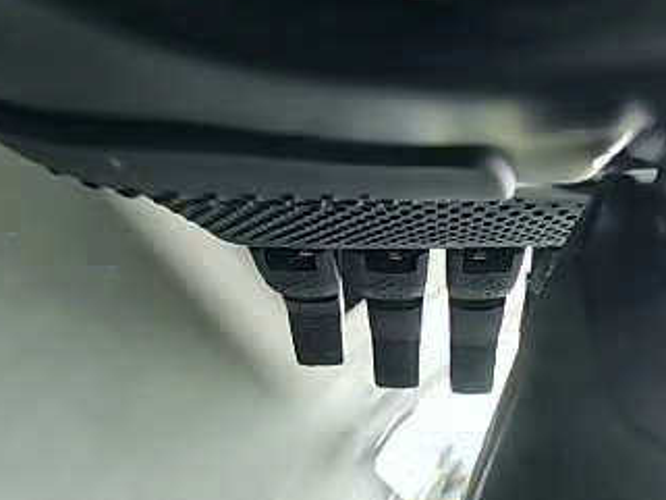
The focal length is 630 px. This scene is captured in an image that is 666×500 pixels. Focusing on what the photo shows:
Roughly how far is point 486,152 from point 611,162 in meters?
0.011

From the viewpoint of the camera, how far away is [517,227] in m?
0.086

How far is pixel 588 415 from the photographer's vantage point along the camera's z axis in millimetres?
56

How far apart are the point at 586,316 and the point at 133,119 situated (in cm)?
4.4

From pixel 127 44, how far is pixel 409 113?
0.072 feet

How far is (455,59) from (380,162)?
1.3 centimetres

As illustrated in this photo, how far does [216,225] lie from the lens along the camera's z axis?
0.317 feet

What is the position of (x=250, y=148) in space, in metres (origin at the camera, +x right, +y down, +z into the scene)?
(-0.007, -0.009, 0.062)

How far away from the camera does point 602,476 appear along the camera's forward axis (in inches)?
2.20

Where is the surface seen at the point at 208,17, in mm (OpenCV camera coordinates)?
(-9, -17, 52)

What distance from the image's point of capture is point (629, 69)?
47mm

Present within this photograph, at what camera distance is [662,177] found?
0.053 m

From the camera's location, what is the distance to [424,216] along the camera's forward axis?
0.083 metres

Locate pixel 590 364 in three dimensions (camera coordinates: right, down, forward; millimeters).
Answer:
(24, 10, 55)

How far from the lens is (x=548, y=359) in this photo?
2.30 inches

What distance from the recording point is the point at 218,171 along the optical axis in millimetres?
66
